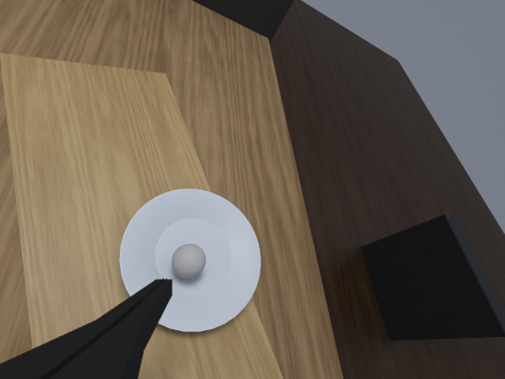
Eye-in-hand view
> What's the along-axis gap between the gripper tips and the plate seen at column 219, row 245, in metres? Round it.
roughly 0.20 m
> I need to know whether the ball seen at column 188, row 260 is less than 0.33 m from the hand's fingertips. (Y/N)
Y
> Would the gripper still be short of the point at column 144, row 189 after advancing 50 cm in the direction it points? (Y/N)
N
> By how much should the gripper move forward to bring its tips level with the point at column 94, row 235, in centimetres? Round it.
roughly 13 cm
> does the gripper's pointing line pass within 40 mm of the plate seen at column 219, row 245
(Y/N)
Y
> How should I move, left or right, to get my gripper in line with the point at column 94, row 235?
left
